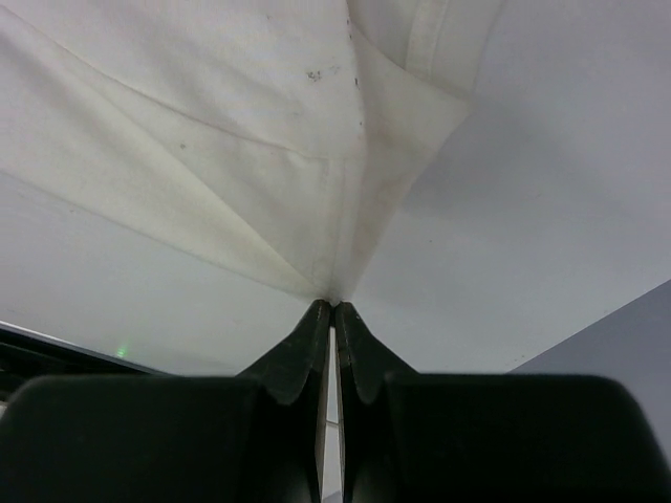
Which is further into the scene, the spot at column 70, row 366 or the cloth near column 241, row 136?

the spot at column 70, row 366

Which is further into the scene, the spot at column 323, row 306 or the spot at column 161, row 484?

the spot at column 323, row 306

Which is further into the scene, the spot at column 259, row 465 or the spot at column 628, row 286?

the spot at column 628, row 286

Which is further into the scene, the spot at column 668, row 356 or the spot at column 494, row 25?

the spot at column 668, row 356

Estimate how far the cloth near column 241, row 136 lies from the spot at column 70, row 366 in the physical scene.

22.4 cm

